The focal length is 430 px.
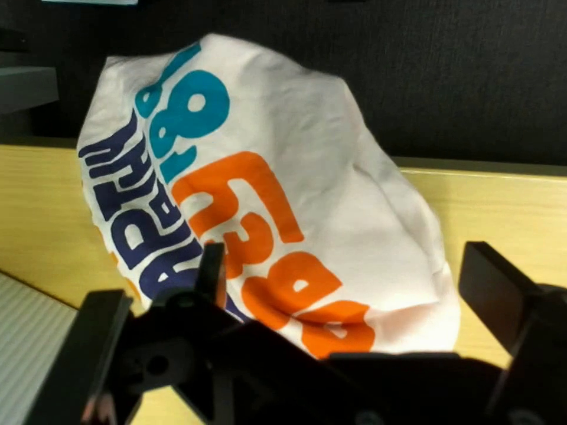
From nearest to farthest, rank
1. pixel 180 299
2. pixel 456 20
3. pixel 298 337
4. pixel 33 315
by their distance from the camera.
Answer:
pixel 180 299 < pixel 298 337 < pixel 33 315 < pixel 456 20

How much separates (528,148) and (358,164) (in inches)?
36.08

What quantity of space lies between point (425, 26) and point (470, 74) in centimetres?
14.0

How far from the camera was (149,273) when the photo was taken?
24.1 cm

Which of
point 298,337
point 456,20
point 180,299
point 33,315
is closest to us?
point 180,299

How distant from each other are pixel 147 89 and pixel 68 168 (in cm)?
8.7

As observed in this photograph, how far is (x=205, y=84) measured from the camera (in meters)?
0.227

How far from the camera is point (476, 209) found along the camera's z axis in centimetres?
29.0

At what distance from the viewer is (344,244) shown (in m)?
0.213

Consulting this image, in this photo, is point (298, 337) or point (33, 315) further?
point (33, 315)

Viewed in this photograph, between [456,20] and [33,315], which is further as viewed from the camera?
[456,20]

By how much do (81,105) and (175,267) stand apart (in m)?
0.930

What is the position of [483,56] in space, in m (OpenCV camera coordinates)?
(0.413, -0.322, 0.912)

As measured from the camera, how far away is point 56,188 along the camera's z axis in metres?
0.290

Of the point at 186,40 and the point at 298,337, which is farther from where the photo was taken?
the point at 186,40

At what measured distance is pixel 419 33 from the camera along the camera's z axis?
0.905 metres

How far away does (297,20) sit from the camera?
92.4 cm

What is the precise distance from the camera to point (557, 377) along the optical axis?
8.2cm

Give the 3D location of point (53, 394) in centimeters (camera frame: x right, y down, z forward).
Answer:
(-4.3, 3.4, 8.0)

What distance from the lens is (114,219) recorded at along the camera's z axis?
0.256 meters

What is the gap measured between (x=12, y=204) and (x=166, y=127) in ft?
0.474

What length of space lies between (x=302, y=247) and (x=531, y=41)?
36.20 inches

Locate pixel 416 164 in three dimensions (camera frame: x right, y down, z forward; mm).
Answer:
(86, -31, 284)
